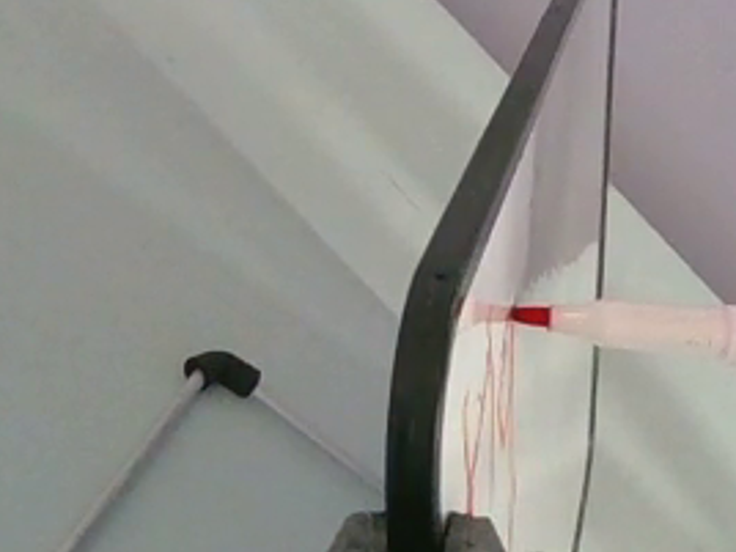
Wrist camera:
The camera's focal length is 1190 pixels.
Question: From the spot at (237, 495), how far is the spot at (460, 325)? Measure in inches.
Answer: 9.4 inches

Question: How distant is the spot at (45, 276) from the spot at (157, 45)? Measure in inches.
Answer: 6.9 inches

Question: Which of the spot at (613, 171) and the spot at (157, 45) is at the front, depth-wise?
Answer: The spot at (157, 45)

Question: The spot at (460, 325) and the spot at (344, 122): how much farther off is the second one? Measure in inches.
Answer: 17.8 inches

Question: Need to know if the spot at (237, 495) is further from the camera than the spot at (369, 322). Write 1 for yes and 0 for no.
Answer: 0

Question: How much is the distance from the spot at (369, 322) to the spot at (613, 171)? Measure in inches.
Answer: 15.2 inches

